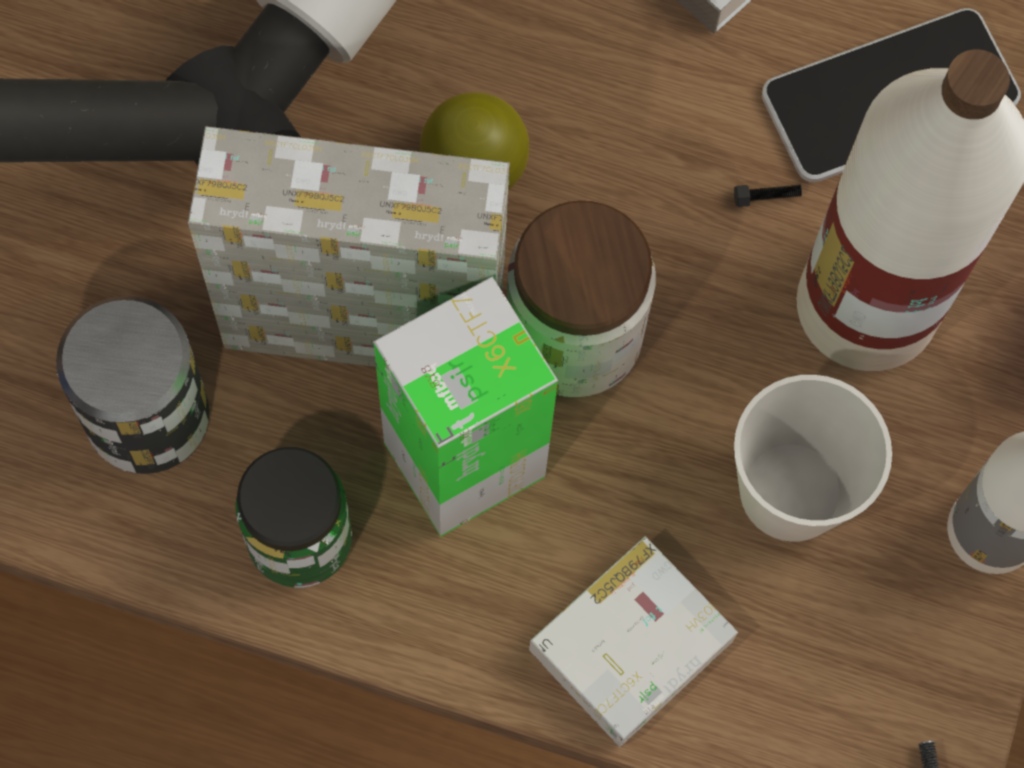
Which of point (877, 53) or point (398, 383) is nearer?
point (398, 383)

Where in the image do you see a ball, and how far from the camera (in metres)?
(478, 131), 1.348 metres

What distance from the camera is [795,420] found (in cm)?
132.8

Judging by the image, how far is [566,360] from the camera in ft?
4.261

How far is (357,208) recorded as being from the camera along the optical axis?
1.187 m

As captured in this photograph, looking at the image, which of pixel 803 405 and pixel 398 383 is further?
pixel 803 405

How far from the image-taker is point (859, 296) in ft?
4.188

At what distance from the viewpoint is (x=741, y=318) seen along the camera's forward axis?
1385mm

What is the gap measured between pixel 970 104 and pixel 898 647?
0.369m

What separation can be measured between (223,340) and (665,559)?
0.967 ft

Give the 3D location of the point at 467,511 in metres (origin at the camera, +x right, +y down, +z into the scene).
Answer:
(-0.026, 0.074, 1.318)

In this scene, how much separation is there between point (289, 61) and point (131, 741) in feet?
3.220

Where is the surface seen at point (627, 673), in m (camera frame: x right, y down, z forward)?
(0.065, 0.164, 1.284)

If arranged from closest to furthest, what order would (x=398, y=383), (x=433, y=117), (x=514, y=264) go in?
(x=398, y=383) < (x=514, y=264) < (x=433, y=117)

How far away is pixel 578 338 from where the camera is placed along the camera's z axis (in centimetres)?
127.0

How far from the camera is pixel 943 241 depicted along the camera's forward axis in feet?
3.866

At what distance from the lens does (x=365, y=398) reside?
1.363 metres

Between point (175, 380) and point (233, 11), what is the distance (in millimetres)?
306
